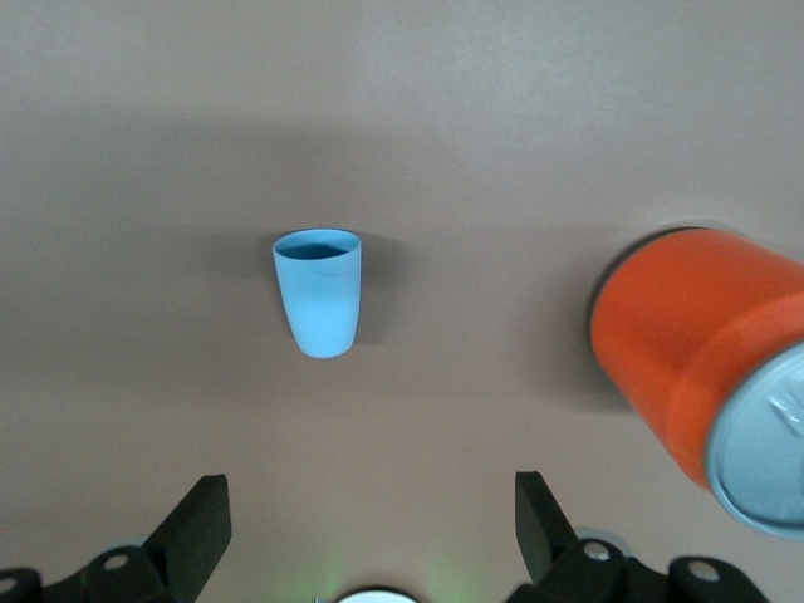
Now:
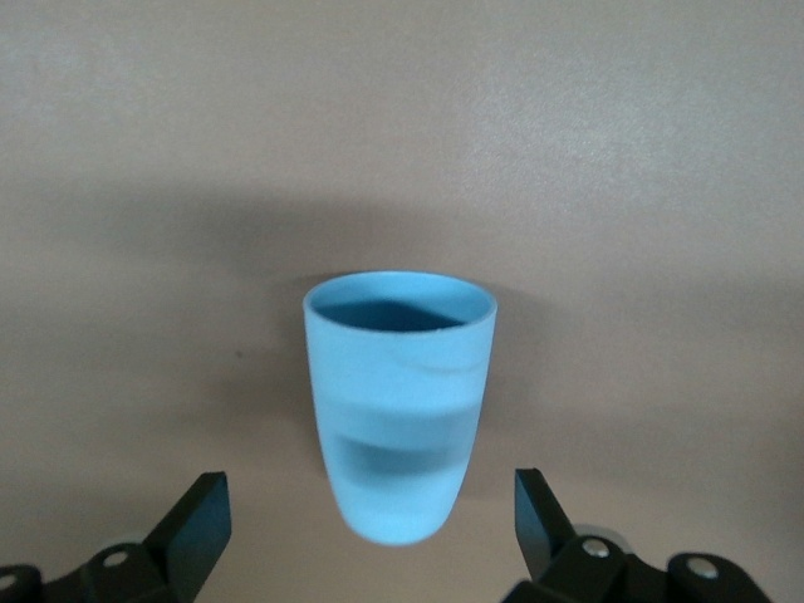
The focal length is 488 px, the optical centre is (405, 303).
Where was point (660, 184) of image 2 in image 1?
[447, 178]
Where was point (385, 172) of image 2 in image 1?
[312, 179]
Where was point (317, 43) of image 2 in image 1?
[273, 118]
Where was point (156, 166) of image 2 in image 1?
[199, 180]
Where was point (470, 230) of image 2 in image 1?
[357, 205]
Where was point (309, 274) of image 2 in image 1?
[280, 230]
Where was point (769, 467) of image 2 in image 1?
[521, 317]
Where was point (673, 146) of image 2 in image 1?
[451, 160]
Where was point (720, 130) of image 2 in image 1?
[472, 151]
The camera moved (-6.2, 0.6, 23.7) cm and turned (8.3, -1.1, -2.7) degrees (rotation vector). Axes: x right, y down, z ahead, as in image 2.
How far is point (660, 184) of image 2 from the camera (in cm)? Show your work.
In image 1: (447, 178)
Lens distortion: small
With the camera's turn undone = (447, 178) rotated by (-8.3, 1.1, 2.7) degrees = (459, 253)
Parallax in x = 459 − 660 = -201 px
Pixels from centre = 459 − 405 = 54 px
Depth = (focal length × move right − pixels from centre × move ahead) / parallax = (488 × (-6.2) − 54 × 23.7) / (-201) = (-3025.6 − 1279.8) / (-201) = -4305.4 / (-201) = 21.4 cm
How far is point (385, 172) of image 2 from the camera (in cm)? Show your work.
In image 1: (312, 179)
Lens distortion: small
With the camera's turn undone = (312, 179) rotated by (-8.3, 1.1, 2.7) degrees = (328, 248)
Parallax in y = 248 − 172 = 76 px
Pixels from centre = 248 − 303 = -55 px
Depth = (focal length × move down − pixels from centre × move ahead) / parallax = (488 × 0.6 − (-55) × 23.7) / 76 = (292.8 − (-1303.5)) / 76 = 1596.3 / 76 = 21.0 cm
